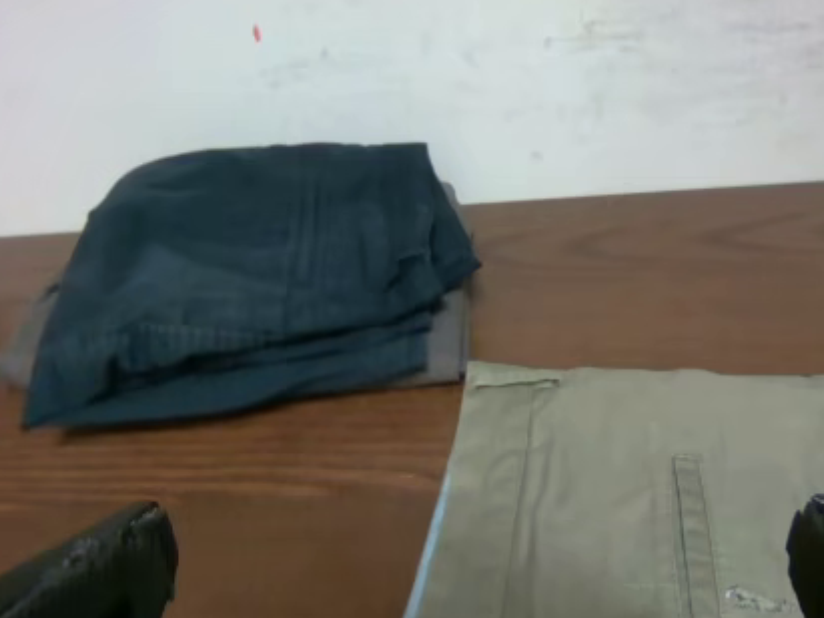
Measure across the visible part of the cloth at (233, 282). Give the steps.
True size ≈ 25.8 cm
Edges: (60, 293), (477, 267)
Size in pixels = √((477 − 60)² + (293 − 267)²) = 418 px
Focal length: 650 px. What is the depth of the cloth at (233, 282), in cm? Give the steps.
Distance from the camera = focal length × true size / size in pixels = 650 × 25.8 / 418 = 40.1 cm
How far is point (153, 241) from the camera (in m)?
0.441
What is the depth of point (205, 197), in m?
0.484
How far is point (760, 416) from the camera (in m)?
0.345
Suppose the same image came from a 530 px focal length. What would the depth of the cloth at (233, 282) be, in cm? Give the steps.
Distance from the camera = focal length × true size / size in pixels = 530 × 25.8 / 418 = 32.7 cm
